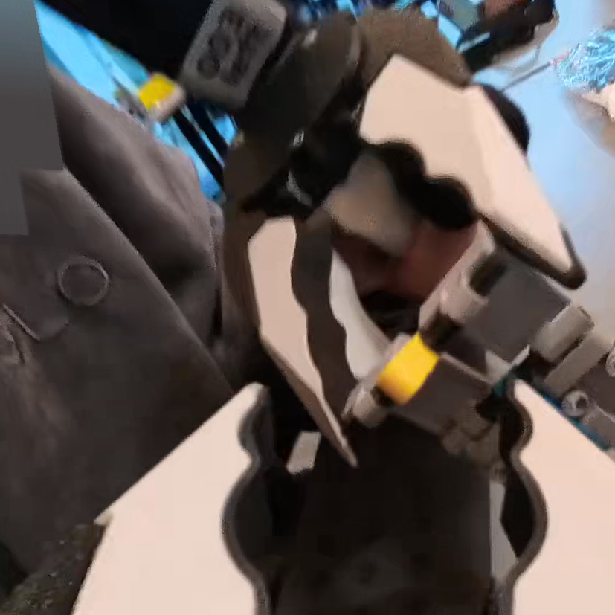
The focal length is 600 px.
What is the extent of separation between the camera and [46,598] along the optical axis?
7.7 cm

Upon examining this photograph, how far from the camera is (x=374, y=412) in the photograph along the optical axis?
0.485 ft

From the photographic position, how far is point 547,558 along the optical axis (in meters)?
0.074

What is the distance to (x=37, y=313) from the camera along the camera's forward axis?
0.295 m

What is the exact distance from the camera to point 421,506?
0.813 ft

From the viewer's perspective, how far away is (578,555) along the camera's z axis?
0.243 feet

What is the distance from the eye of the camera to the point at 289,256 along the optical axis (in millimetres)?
206

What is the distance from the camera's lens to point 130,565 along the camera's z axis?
8.1cm
